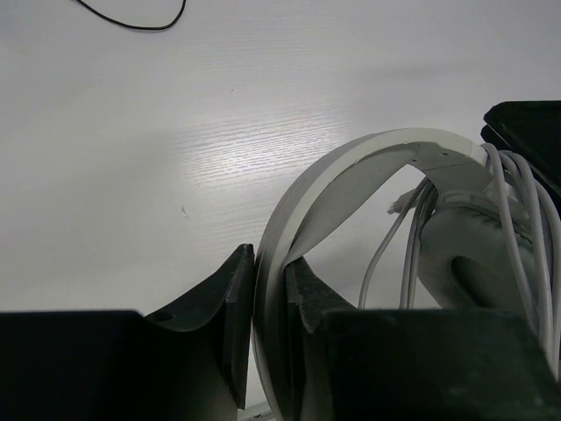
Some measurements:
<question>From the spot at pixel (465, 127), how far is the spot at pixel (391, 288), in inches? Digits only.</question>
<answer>8.7</answer>
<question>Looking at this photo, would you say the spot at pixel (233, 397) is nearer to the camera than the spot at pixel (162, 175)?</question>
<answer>Yes.</answer>
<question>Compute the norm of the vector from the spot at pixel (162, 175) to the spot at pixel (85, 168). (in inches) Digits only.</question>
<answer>2.6</answer>
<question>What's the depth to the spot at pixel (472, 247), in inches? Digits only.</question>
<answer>7.0</answer>
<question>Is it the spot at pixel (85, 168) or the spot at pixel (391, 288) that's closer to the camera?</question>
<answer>spot at pixel (85, 168)</answer>
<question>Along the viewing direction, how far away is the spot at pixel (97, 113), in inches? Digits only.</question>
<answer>12.3</answer>
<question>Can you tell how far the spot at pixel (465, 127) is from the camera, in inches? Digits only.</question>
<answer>16.4</answer>
